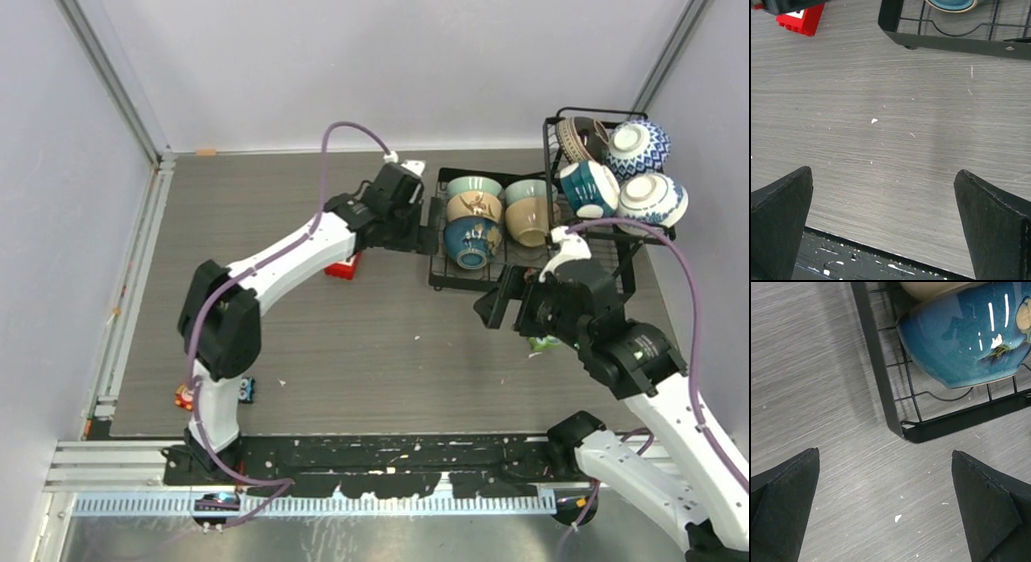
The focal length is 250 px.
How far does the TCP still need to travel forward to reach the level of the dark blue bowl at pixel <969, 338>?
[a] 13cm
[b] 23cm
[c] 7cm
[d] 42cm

c

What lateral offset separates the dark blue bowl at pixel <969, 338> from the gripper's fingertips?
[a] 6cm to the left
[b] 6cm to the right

b

